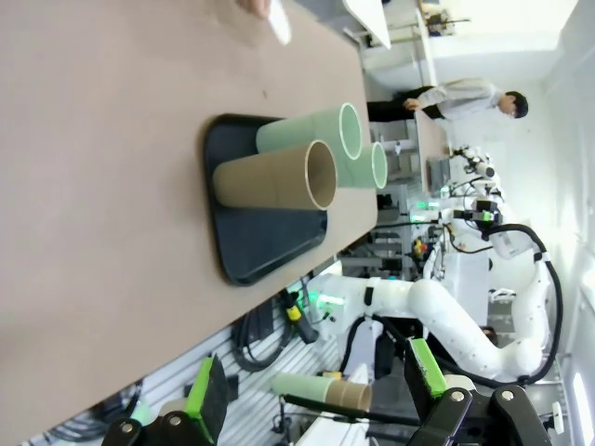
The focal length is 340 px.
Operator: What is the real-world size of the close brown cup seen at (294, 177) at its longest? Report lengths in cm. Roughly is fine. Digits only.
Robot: 17
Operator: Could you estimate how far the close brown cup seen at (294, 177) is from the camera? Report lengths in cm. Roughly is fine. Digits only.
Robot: 38
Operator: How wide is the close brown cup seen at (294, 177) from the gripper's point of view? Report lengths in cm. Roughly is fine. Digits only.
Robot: 7
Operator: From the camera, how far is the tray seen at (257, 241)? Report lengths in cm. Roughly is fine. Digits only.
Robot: 56
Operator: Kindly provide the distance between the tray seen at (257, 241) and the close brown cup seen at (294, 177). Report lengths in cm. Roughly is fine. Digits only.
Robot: 20
